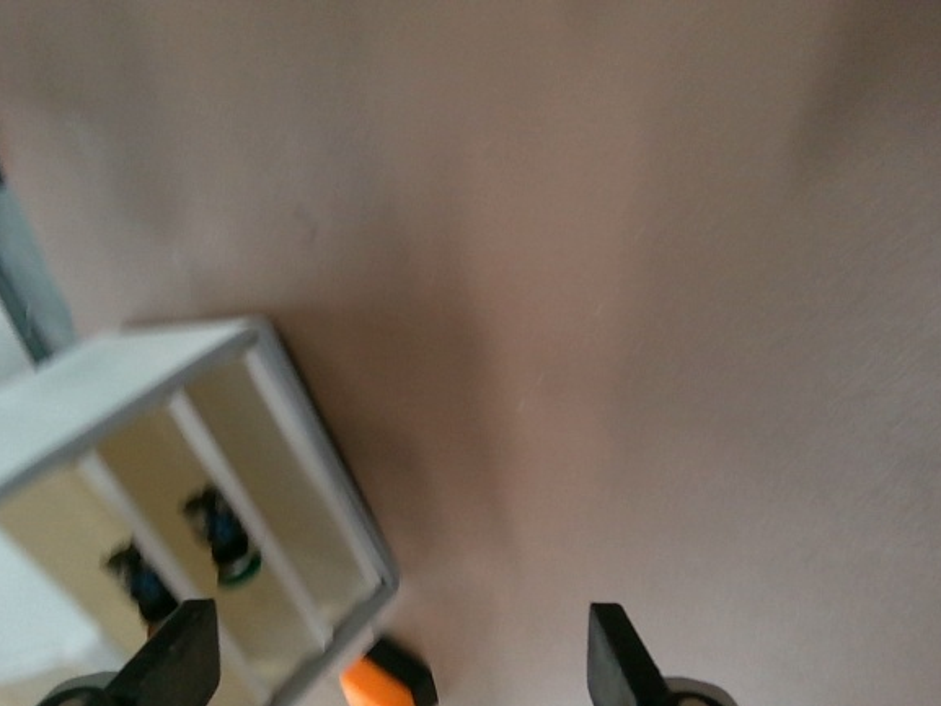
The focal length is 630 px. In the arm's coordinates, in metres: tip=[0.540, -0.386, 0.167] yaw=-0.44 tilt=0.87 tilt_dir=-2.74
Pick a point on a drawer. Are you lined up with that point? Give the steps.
Drawer: pixel (313, 491)
Going straight down, the gripper lands at: (668, 335)
Error right in the picture ≈ -0.247 m
Error up in the picture ≈ -0.249 m
Picture right, in the arm's axes = (cos(yaw), sin(yaw)) = (cos(-0.44), sin(-0.44)) = (0.905, -0.426)
Picture up, in the arm's axes = (-sin(yaw), cos(yaw)) = (0.426, 0.905)
Move = error right · picture right + error up · picture up = -0.247 · (0.905, -0.426) + (-0.249) · (0.426, 0.905) = (-0.330, -0.120) m
New position = tip + move = (0.540, -0.386) + (-0.330, -0.120) = (0.210, -0.506) m
Distance to move = √((-0.330)² + (-0.120)²) = 0.351 m
Lined up (within 0.02 m)? 0.351 ≥ 0.02, so no
